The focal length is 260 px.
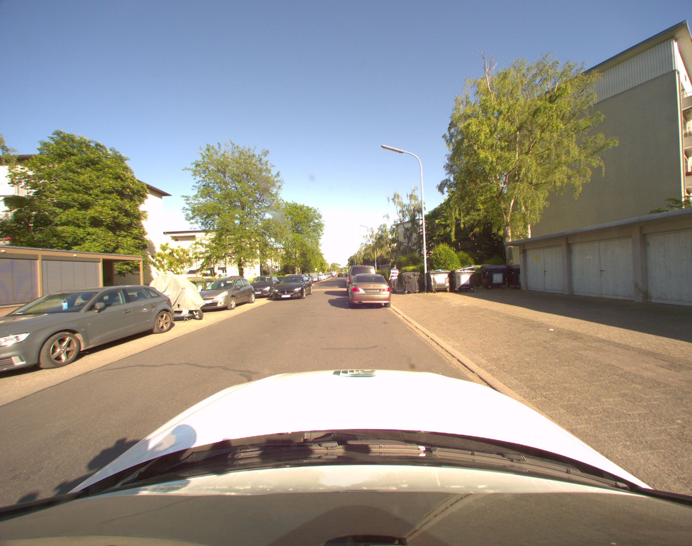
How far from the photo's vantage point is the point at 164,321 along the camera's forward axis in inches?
293

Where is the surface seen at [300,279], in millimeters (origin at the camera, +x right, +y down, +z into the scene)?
(-3529, 584, 18163)

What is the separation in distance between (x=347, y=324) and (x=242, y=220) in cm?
2785

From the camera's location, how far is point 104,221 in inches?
894

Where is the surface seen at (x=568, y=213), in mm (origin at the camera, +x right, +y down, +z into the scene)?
(18612, -4858, 22116)

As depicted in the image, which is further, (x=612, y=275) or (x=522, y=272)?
(x=522, y=272)

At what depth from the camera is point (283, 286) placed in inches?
628

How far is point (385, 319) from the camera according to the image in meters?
8.28

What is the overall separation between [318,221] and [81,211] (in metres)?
54.4

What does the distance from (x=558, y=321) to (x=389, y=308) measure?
5.53 m

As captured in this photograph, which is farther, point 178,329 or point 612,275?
point 612,275

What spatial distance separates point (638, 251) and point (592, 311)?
3274 mm

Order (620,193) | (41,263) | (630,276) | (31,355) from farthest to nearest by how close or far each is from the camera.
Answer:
(620,193)
(41,263)
(630,276)
(31,355)

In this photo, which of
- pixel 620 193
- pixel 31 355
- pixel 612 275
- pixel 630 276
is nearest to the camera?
pixel 31 355

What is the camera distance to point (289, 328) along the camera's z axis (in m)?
7.22

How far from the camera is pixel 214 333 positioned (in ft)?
22.5

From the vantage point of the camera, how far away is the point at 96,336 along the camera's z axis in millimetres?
5452

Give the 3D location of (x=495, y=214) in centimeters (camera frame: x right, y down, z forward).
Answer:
(1179, -456, 2107)

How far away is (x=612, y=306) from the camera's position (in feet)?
27.1

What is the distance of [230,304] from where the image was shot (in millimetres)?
12048

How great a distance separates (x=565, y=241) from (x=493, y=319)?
7606mm

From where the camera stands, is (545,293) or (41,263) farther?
(41,263)

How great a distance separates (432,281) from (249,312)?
1004 centimetres
